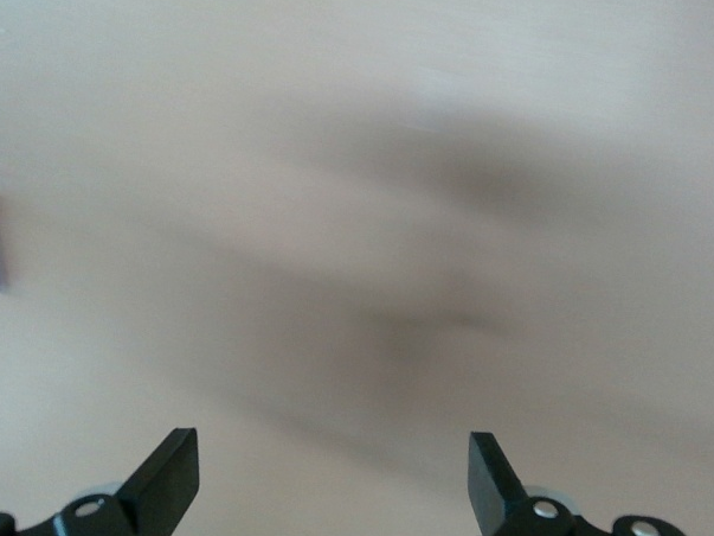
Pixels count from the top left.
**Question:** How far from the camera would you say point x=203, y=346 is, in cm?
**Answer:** The camera is 33.6 cm from point x=203, y=346.

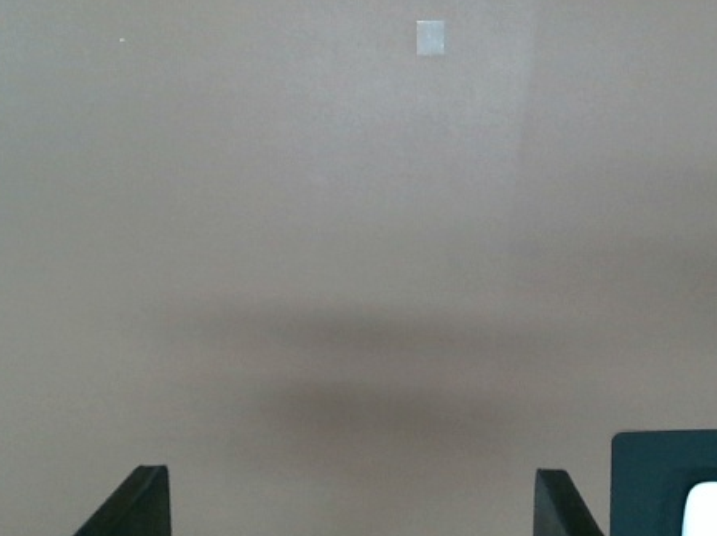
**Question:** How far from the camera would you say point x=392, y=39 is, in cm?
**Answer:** The camera is 54.4 cm from point x=392, y=39.

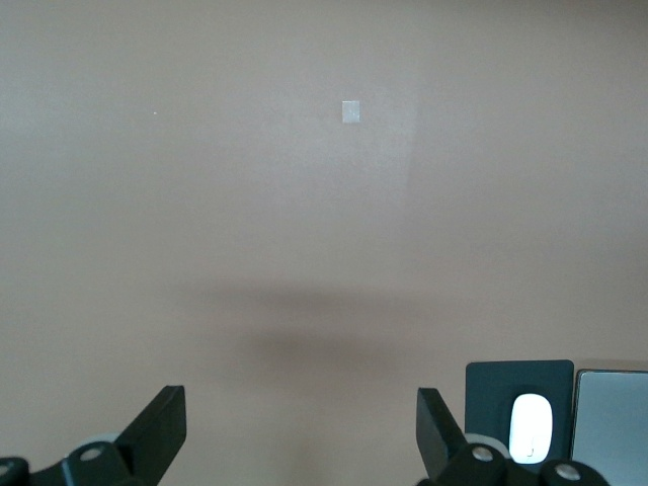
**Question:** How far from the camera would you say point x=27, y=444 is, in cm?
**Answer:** The camera is 62.1 cm from point x=27, y=444.

